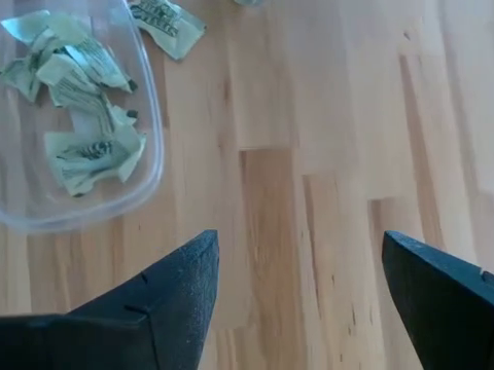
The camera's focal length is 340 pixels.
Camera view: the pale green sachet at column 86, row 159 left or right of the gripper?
Left
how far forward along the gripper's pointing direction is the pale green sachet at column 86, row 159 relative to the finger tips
0.102 m
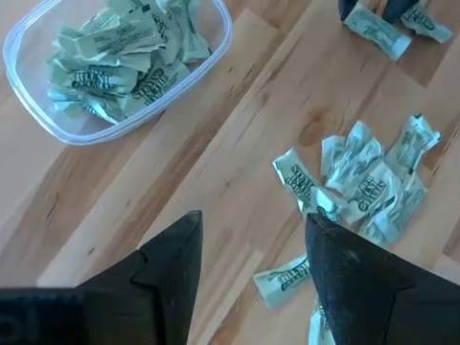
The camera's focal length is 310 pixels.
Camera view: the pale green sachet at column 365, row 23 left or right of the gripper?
Right
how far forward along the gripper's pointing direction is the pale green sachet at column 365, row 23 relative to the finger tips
0.212 m
